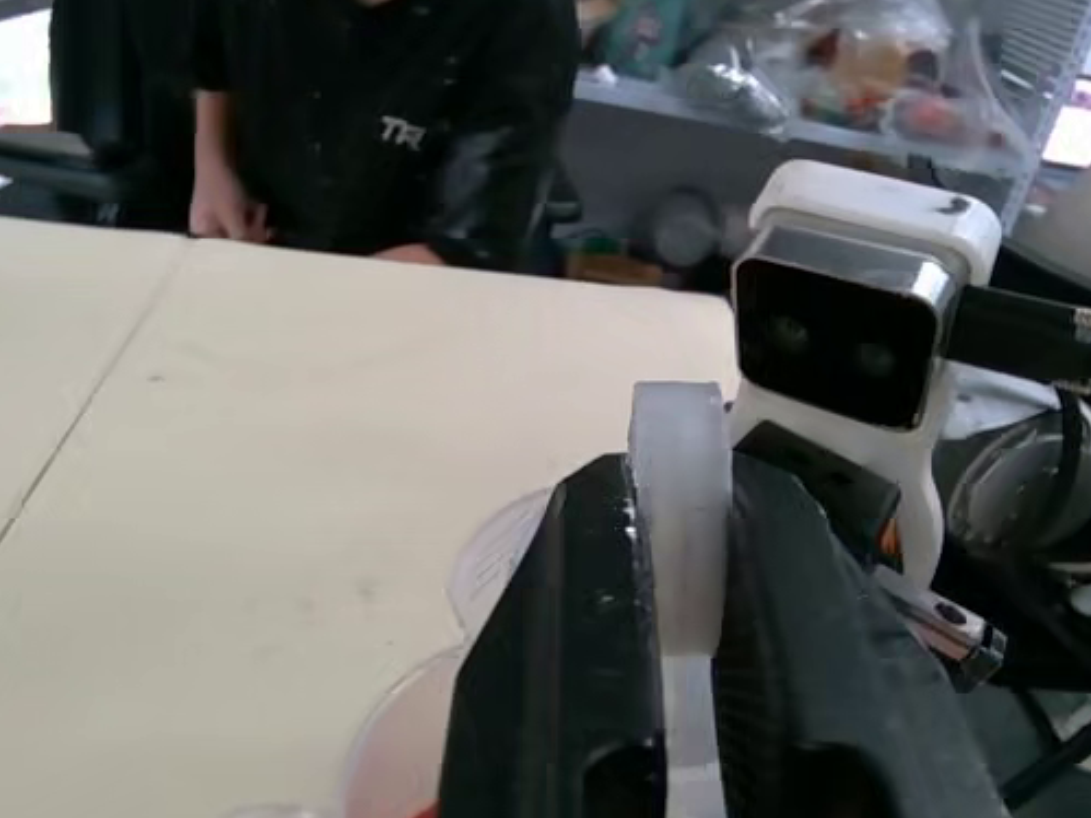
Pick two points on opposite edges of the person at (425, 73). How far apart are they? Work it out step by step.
True span ≈ 41.7 cm
Edge pixels: (183, 52), (573, 86)
Apparent span = √((573 - 183)² + (86 - 52)²) = 391 px
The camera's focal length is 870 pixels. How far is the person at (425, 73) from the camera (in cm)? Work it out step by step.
Distance from the camera = focal length · true span / apparent span = 870 · 41.7 / 391 = 92.8 cm
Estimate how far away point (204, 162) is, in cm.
91.9
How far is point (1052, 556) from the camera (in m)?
0.293
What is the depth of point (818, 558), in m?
0.073
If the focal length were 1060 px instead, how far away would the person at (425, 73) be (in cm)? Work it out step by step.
Distance from the camera = focal length · true span / apparent span = 1060 · 41.7 / 391 = 113.0 cm
